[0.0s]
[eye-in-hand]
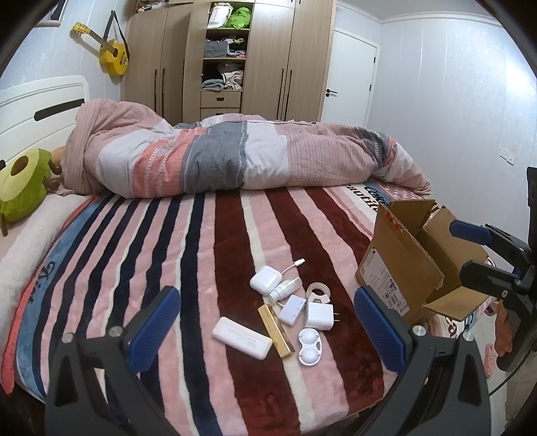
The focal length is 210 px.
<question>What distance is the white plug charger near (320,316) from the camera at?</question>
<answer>About 0.287 meters.</answer>
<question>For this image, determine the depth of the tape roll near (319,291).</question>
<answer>About 0.347 meters.</answer>
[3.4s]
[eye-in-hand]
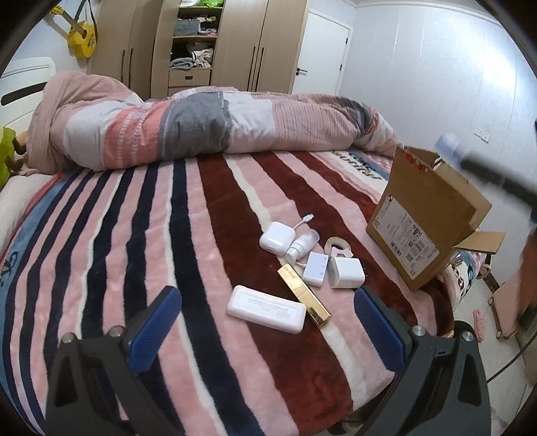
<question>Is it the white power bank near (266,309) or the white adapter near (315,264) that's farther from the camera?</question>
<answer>The white adapter.</answer>
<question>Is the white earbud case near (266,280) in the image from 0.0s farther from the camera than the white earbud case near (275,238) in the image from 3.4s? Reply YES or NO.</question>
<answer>YES.</answer>
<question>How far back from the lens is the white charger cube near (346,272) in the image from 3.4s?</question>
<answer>About 0.252 meters.</answer>
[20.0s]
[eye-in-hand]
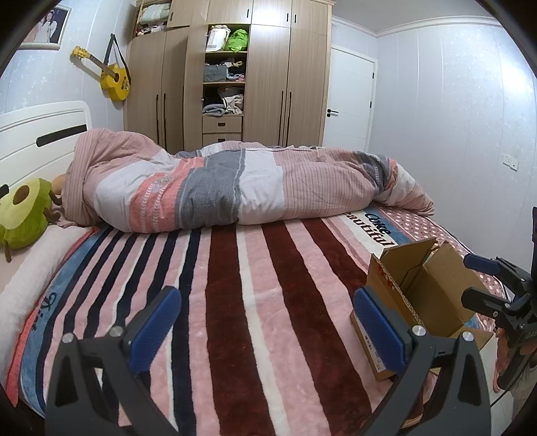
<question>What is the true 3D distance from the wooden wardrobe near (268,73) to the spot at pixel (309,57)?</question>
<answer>About 0.487 meters.</answer>
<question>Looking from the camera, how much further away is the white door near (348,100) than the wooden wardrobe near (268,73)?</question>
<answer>About 0.697 meters.</answer>
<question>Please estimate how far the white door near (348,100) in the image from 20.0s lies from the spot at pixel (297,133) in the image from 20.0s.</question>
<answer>About 1.163 meters.</answer>
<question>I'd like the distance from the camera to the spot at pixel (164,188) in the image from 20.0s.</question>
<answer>About 0.554 meters.</answer>
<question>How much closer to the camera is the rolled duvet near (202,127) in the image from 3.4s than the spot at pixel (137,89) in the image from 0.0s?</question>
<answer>0.935 meters.</answer>
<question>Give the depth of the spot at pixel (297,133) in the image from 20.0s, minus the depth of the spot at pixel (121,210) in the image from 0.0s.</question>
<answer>1.504 meters.</answer>
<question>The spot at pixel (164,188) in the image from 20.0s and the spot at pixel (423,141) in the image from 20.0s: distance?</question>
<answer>About 2.426 meters.</answer>
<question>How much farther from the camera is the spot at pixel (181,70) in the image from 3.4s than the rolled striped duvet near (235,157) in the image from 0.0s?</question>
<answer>0.825 meters.</answer>
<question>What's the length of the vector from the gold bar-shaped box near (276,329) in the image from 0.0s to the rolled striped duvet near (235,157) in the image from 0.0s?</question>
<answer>About 0.462 meters.</answer>
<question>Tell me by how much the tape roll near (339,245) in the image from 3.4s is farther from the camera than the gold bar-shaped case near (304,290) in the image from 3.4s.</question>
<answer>About 0.070 meters.</answer>
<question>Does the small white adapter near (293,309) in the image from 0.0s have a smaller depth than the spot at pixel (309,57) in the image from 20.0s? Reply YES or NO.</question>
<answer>YES.</answer>
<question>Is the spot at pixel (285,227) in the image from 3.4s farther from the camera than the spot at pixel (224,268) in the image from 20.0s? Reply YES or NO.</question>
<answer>NO.</answer>
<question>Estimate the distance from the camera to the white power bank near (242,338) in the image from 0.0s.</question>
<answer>About 0.257 meters.</answer>
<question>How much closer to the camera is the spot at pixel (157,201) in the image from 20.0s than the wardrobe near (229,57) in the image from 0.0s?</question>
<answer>0.948 meters.</answer>
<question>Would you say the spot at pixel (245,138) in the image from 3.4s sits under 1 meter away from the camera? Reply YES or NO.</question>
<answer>YES.</answer>
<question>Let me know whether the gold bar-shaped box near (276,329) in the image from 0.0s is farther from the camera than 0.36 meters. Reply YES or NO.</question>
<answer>NO.</answer>
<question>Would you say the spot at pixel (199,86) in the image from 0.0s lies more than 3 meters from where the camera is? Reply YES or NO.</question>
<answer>NO.</answer>
